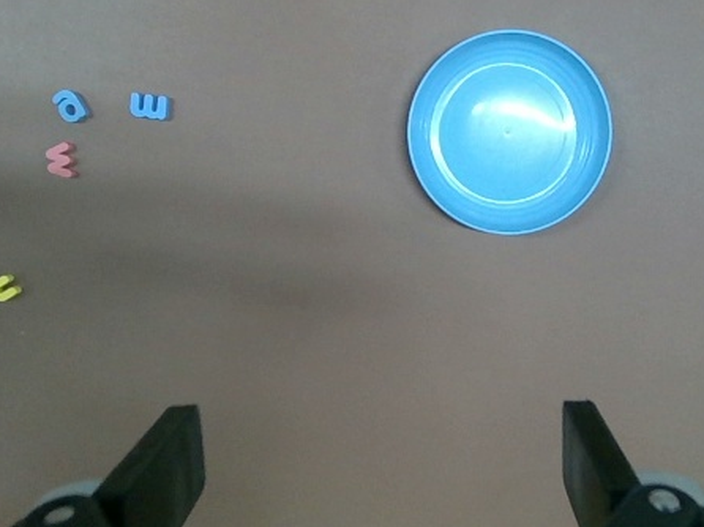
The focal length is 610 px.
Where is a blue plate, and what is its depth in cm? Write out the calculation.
Location: (510, 114)
Opposite edges: (509, 30), (509, 234)
Size in pixels = 234 - 30 = 204 px
Physical size ≈ 19.7 cm
Depth = focal length * physical size / size in pixels = 610 * 19.7 / 204 = 58.9 cm
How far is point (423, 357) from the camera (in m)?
0.635
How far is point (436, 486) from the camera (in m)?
0.647
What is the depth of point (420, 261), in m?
0.626
